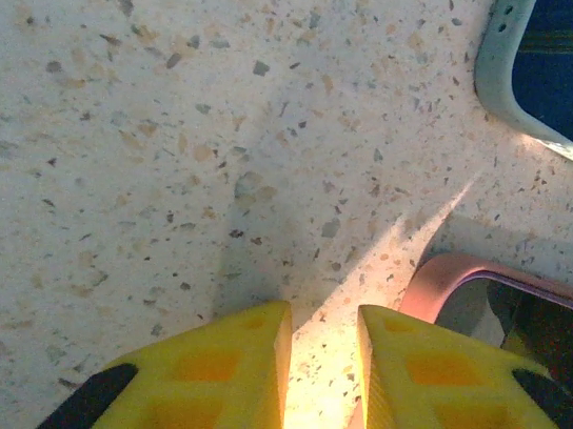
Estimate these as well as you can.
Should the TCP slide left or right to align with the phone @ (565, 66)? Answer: right
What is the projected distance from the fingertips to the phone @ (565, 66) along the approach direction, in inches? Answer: 1.8
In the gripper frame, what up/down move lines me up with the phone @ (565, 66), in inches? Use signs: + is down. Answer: -1.9
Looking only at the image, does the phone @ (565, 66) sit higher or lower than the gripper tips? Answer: higher
